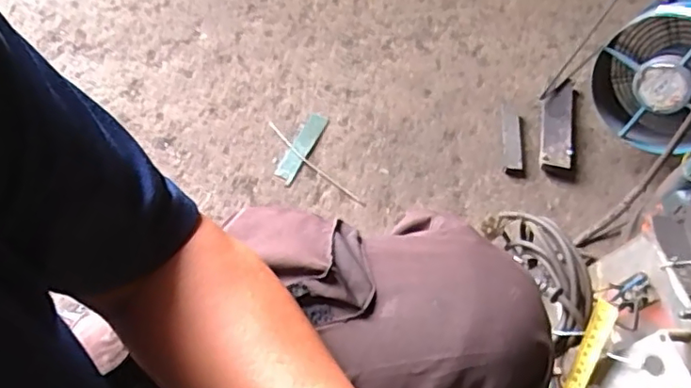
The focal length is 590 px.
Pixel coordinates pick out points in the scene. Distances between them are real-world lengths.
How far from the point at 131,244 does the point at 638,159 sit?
32.69 inches

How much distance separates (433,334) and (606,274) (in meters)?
0.289

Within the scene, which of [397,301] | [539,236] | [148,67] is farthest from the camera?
[148,67]

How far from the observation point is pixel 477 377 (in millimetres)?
361

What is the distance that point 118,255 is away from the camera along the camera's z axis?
1.071ft

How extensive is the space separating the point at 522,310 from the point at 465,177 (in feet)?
1.916

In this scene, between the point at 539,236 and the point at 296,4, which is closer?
the point at 539,236

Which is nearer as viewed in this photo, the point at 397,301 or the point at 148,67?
the point at 397,301

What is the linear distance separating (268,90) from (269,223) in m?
0.603

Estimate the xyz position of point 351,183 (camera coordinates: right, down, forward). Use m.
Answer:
(0.010, -0.017, 0.935)

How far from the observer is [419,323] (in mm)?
370

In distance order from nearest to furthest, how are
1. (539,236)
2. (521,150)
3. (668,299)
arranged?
(668,299)
(539,236)
(521,150)

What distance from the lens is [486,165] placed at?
0.940m

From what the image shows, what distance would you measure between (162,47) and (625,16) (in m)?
0.852

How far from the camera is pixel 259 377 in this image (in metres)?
0.321

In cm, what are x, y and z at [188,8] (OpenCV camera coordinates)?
(-28.9, -34.3, 109.1)

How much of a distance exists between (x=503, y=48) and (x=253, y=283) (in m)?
0.848

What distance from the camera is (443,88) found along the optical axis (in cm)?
101.5

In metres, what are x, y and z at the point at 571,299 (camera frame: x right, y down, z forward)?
(0.205, 0.095, 0.537)

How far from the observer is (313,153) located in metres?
0.951

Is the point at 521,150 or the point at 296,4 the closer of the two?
the point at 521,150

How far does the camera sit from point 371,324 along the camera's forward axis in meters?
0.375

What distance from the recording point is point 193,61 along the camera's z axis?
1.038 meters
